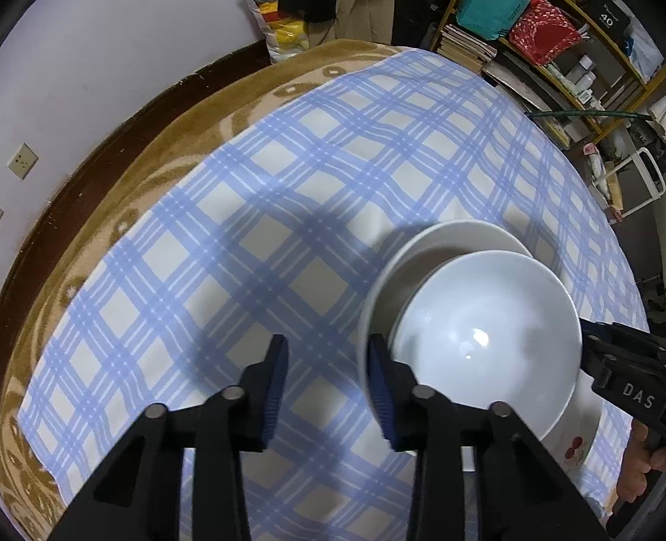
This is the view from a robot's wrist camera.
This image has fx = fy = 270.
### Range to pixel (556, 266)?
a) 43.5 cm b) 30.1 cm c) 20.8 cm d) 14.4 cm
c) 20.8 cm

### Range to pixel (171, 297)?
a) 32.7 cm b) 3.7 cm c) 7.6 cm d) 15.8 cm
d) 15.8 cm

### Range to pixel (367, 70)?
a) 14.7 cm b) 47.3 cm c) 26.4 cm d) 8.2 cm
c) 26.4 cm

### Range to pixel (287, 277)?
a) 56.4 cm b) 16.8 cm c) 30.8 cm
b) 16.8 cm

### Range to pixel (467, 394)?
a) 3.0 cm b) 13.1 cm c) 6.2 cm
b) 13.1 cm

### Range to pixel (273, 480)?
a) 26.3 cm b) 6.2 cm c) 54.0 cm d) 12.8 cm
d) 12.8 cm

